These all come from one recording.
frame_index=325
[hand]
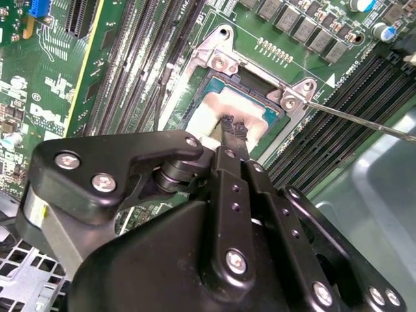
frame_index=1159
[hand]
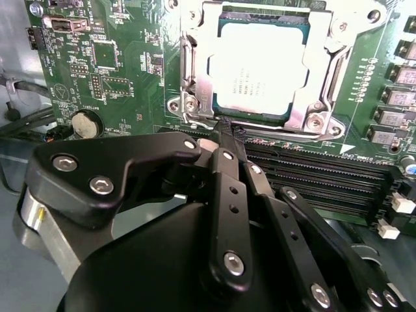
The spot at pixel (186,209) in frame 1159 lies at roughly 8.5 cm from the camera.
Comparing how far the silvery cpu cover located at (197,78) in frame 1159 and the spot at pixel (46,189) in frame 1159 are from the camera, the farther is the silvery cpu cover located at (197,78) in frame 1159.
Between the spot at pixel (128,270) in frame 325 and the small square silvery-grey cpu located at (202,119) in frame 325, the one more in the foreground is the spot at pixel (128,270) in frame 325.
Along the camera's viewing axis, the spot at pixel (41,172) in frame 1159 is 6.5 cm out.
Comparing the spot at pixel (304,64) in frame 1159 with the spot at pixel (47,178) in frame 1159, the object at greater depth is the spot at pixel (304,64) in frame 1159.
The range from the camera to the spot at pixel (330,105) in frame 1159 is 13.3 cm.
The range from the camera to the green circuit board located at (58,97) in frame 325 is 15.8 cm.
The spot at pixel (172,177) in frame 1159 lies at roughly 10.6 cm from the camera.
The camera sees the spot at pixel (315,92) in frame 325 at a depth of 14.9 cm.
